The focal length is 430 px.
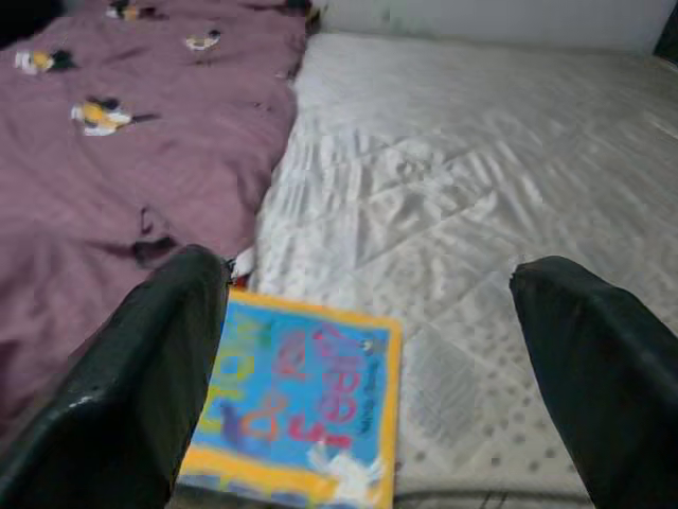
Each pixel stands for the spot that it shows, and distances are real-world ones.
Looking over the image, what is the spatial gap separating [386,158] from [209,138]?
0.875 ft

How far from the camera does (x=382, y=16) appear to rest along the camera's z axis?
1308 millimetres

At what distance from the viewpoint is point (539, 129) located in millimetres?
812

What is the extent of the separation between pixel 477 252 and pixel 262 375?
28.8 centimetres

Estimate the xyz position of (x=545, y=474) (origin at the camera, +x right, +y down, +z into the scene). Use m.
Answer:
(0.145, 0.158, 0.304)

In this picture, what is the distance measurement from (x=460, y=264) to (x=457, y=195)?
15.3 cm

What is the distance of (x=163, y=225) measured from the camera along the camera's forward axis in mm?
434

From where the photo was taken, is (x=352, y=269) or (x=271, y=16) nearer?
(x=352, y=269)

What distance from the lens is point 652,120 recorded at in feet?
2.968

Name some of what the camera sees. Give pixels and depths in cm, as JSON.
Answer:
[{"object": "book", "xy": [303, 398], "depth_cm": 32.6}]

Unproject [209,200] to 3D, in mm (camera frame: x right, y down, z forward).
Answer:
(-146, -55, 478)

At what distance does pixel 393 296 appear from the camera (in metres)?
0.432

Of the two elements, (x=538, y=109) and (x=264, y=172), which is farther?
(x=538, y=109)

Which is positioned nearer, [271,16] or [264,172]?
[264,172]

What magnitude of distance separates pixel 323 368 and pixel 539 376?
0.895 feet

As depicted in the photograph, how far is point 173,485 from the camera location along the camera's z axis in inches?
2.90

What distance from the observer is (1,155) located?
555 millimetres

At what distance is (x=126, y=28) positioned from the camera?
1.045 m
